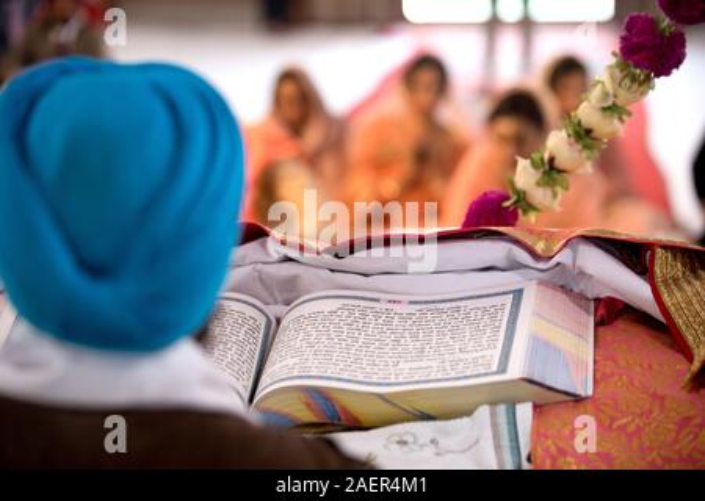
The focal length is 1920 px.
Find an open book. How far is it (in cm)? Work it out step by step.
Location: (404, 354)
Endpoints: (216, 360), (592, 345)
Size in pixels = √((592 - 216)² + (360 - 345)²) = 376 px
True size ≈ 49.8 cm
Distance = focal length · true size / size in pixels = 1920 · 49.8 / 376 = 254.3 cm
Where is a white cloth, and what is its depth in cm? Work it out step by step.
Location: (447, 276)
Endpoints: (231, 273), (647, 282)
Size in pixels = √((647 - 231)² + (282 - 273)²) = 416 px
True size ≈ 58.3 cm
Distance = focal length · true size / size in pixels = 1920 · 58.3 / 416 = 269.1 cm
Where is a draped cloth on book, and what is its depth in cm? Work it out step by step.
Location: (625, 249)
Endpoints: (246, 224), (704, 290)
Size in pixels = √((704 - 246)² + (290 - 224)²) = 463 px
True size ≈ 63.3 cm
Distance = focal length · true size / size in pixels = 1920 · 63.3 / 463 = 262.5 cm
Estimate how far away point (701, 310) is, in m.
2.588
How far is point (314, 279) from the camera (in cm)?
273.1
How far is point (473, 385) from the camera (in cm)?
245.9
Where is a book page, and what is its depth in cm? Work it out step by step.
Location: (392, 338)
Endpoints: (270, 354), (517, 329)
Size in pixels = √((517 - 270)² + (354 - 329)²) = 248 px
True size ≈ 33.2 cm
Distance = focal length · true size / size in pixels = 1920 · 33.2 / 248 = 257.0 cm
